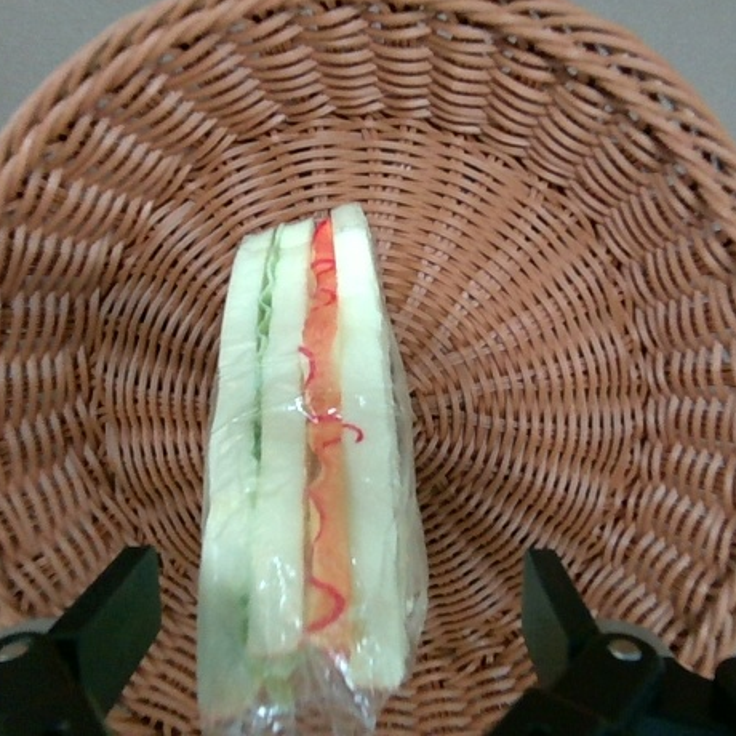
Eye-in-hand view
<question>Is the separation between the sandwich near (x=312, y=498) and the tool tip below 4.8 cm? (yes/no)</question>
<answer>yes</answer>
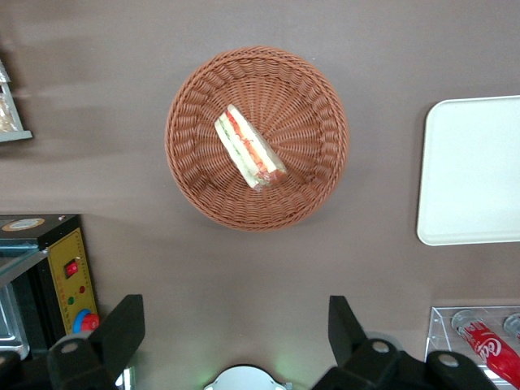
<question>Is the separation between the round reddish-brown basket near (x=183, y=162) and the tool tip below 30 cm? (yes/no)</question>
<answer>no</answer>
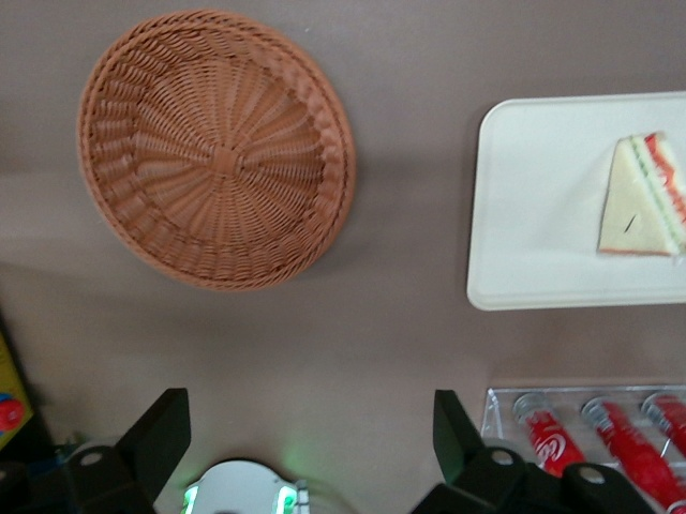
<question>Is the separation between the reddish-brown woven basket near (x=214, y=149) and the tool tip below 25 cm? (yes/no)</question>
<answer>no</answer>
